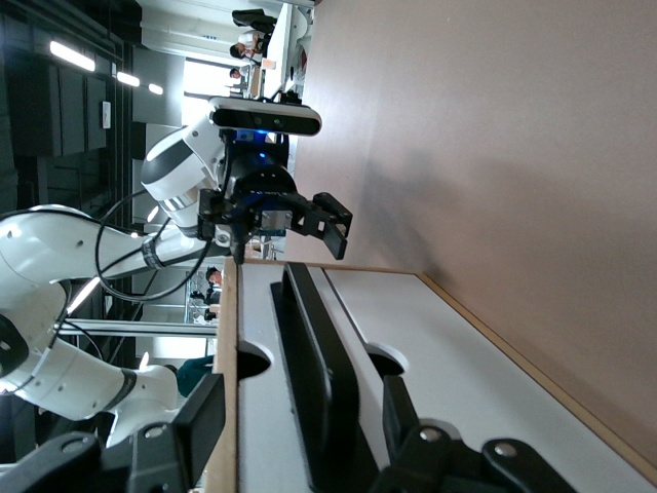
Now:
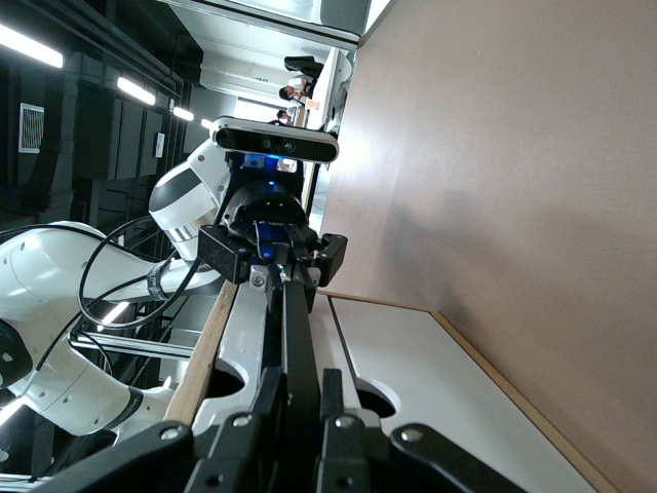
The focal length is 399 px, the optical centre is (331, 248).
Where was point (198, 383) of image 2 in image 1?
[231, 365]
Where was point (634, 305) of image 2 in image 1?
[602, 262]
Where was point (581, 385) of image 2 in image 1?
[559, 331]
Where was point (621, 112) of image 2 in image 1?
[588, 88]
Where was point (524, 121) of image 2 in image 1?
[497, 92]
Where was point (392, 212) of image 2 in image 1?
[368, 178]
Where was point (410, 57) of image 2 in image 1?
[375, 18]
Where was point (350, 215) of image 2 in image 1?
[323, 181]
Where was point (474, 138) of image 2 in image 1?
[449, 106]
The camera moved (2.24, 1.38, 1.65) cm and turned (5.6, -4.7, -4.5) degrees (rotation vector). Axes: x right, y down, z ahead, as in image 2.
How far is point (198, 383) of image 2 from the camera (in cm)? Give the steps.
Match in image 1: (231, 365)
Lens distortion: small
With the camera's turn undone = (231, 365) rotated by (-5.6, 4.7, 4.5) degrees = (252, 399)
Parallax in x = 252 - 198 = 54 px
Pixels from centre = 252 - 331 = -79 px
Depth = (focal length · move right - pixels from centre · move ahead) / parallax = (399 · 2.24 - (-79) · 1.65) / 54 = (893.76 - (-130.35)) / 54 = 1024.11 / 54 = 19.0 cm
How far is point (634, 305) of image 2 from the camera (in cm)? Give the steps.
Match in image 1: (602, 262)
Lens distortion: small
With the camera's turn undone = (602, 262) rotated by (-5.6, 4.7, 4.5) degrees = (653, 328)
Parallax in y = 328 - 305 = 23 px
Pixels from centre = 328 - 248 = 80 px
Depth = (focal length · move down - pixels from centre · move ahead) / parallax = (399 · 1.38 - 80 · 1.65) / 23 = (550.62 - 132) / 23 = 418.62 / 23 = 18.2 cm
